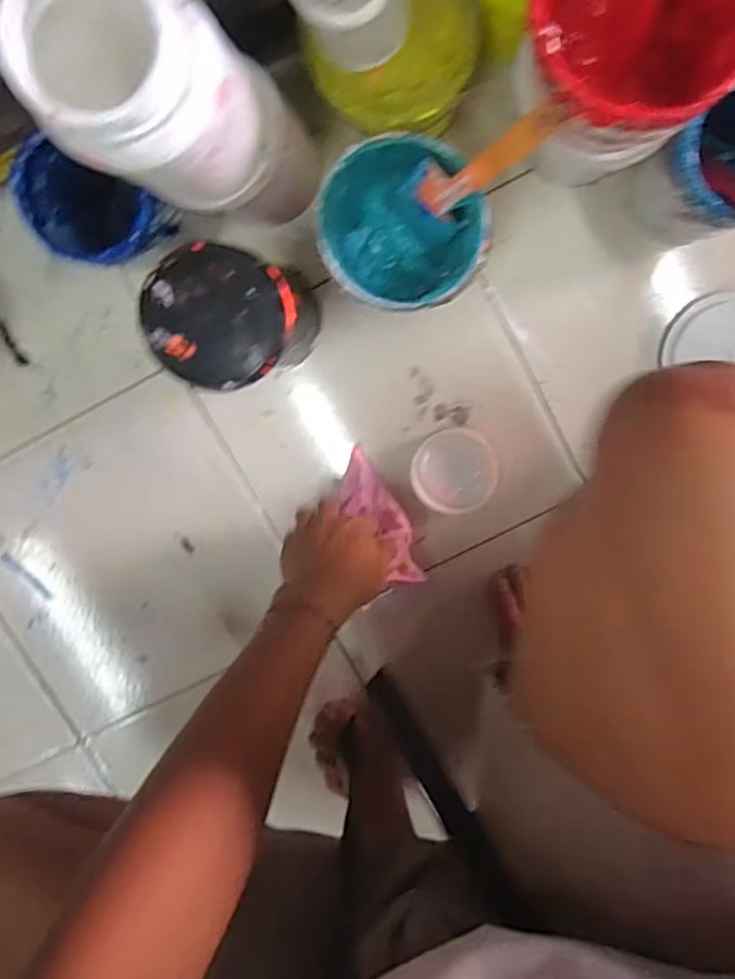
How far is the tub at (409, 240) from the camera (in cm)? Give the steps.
Opposite edges: (402, 133), (402, 311)
Physical size ≈ 15.0 cm
Apparent size = 311 - 133 = 178 px
Focal length ≈ 630 px
Depth = focal length * physical size / apparent size = 630 * 15.0 / 178 = 53.1 cm
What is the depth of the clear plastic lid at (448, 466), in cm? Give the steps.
Opposite edges: (454, 426), (454, 516)
Physical size ≈ 8.9 cm
Apparent size = 516 - 426 = 90 px
Depth = focal length * physical size / apparent size = 630 * 8.9 / 90 = 62.3 cm
